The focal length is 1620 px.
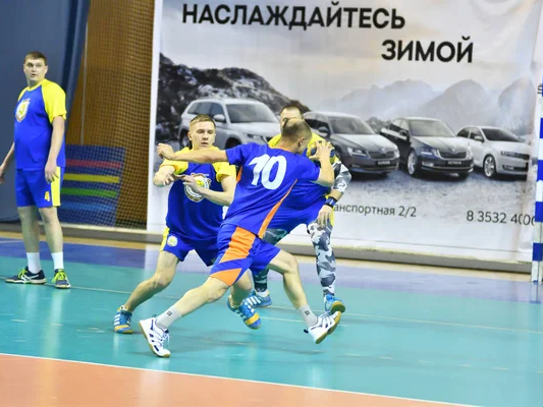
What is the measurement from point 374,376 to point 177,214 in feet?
7.69

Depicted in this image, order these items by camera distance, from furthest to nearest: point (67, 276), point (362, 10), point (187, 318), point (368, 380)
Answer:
point (362, 10) > point (67, 276) > point (187, 318) > point (368, 380)

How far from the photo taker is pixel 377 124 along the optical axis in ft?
70.2

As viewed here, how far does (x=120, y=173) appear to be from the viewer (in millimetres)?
24568

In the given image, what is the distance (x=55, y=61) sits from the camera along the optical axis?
23.7 metres

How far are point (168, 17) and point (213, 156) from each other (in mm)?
13139

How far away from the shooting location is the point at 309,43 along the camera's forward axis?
2199cm

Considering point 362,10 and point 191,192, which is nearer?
point 191,192

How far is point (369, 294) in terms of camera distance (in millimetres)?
16373

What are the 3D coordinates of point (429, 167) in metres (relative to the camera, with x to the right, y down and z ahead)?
(2.08, -0.48, 21.32)

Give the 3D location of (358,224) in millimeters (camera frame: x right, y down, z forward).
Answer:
(1172, 283, 21937)

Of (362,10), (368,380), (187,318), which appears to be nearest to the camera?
(368,380)

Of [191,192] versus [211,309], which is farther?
[211,309]

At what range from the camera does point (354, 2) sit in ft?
71.0

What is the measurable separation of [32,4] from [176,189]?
13.2 m

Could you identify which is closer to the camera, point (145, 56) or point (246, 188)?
point (246, 188)

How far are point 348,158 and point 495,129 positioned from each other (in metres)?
2.10

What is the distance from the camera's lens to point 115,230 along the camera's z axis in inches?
930

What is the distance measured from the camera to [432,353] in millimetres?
11408

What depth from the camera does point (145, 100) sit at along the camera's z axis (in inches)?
975

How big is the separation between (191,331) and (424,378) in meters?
2.59

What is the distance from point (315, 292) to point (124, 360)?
20.9 feet

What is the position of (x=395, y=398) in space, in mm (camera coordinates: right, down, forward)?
(683, 1073, 8915)
